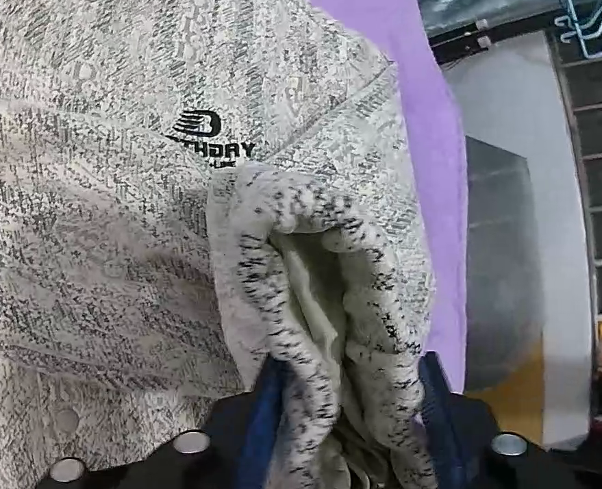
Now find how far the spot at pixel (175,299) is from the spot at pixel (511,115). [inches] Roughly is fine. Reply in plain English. As the crow flies, the spot at pixel (511,115) to the spot at pixel (175,299) is 38 in.
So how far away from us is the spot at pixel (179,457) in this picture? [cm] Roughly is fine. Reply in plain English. From the viewpoint of this photo, the spot at pixel (179,457) is 8 cm away.
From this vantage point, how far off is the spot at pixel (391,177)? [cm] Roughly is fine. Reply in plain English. The estimated depth of the spot at pixel (391,177) from the camera is 40 cm.
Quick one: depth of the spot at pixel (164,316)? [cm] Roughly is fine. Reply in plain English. From where the picture was taken, the spot at pixel (164,316) is about 27 cm away.
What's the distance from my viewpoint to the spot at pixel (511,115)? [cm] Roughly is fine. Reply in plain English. The spot at pixel (511,115) lies at roughly 93 cm from the camera.
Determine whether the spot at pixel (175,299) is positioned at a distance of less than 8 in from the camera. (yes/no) No.
